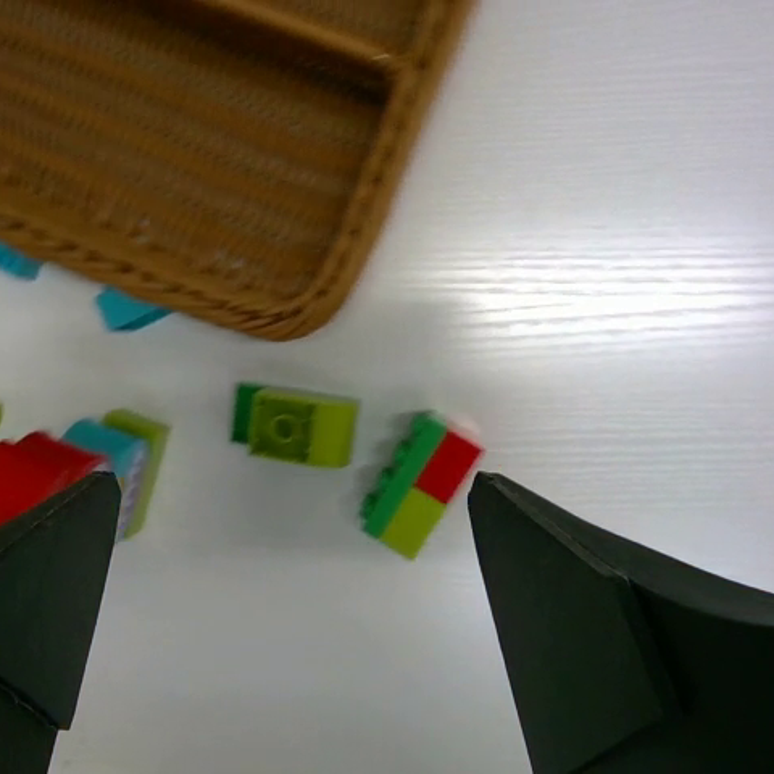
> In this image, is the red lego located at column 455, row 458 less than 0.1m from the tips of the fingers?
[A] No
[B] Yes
[A] No
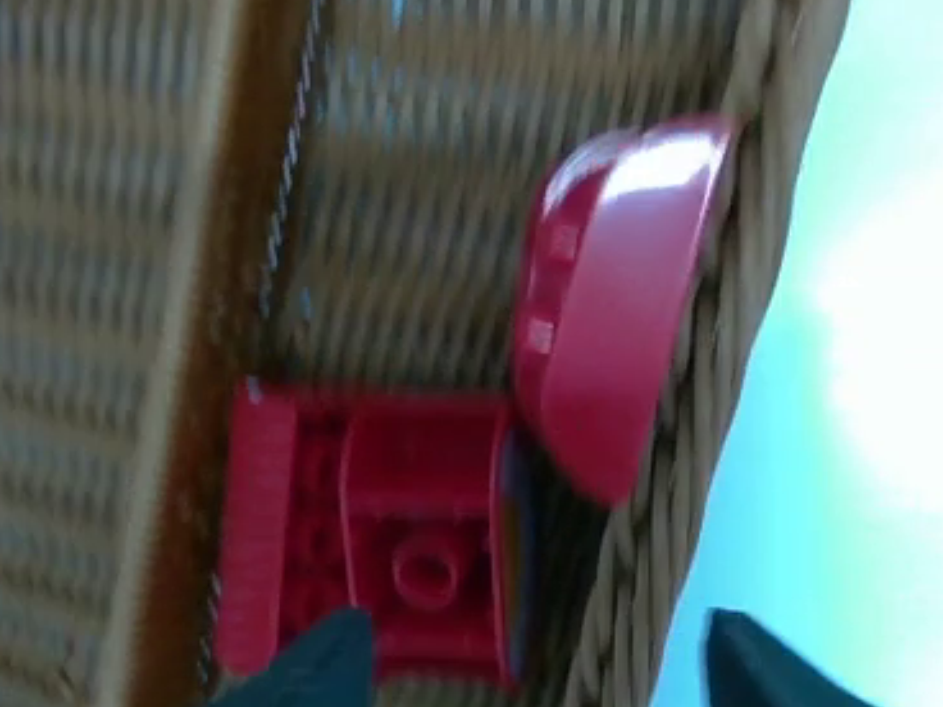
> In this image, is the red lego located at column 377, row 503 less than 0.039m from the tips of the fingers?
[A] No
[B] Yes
[A] No
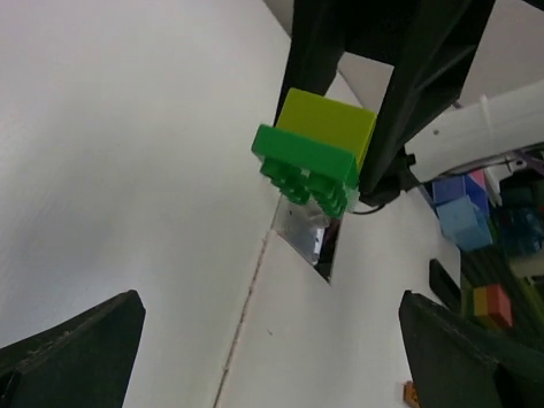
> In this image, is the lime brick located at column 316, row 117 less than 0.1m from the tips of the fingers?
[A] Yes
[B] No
[A] Yes
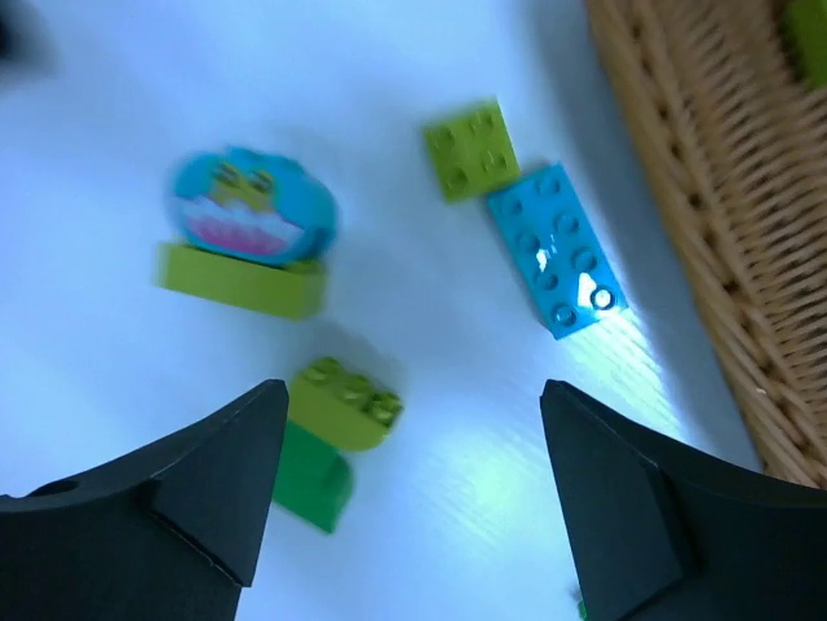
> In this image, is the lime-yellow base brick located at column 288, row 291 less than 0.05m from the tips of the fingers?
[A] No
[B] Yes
[A] No
